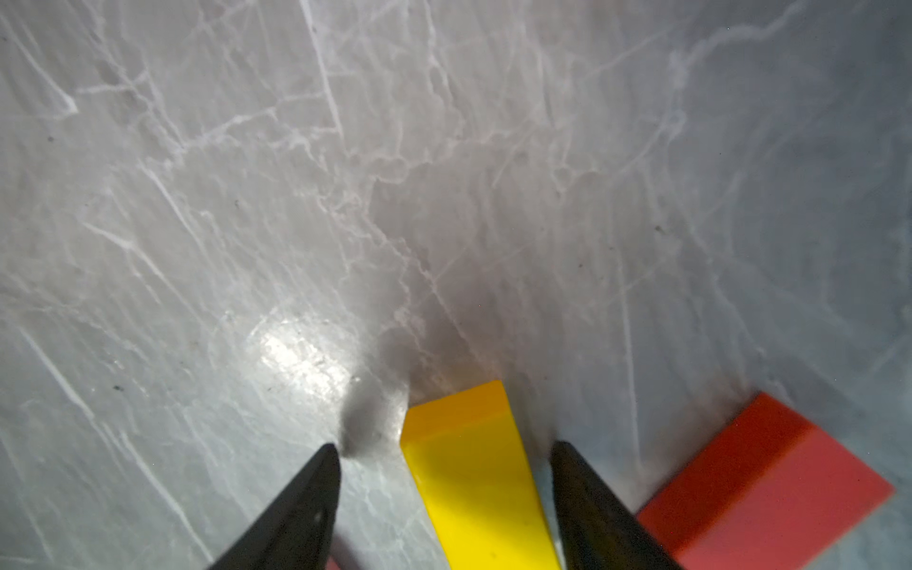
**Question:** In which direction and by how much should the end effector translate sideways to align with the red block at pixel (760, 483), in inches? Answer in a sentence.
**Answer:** The left-right offset of the red block at pixel (760, 483) with respect to the end effector is 3.1in to the right.

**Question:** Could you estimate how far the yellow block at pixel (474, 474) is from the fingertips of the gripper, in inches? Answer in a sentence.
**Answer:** The yellow block at pixel (474, 474) is located 0.6in from the end effector's fingertips.

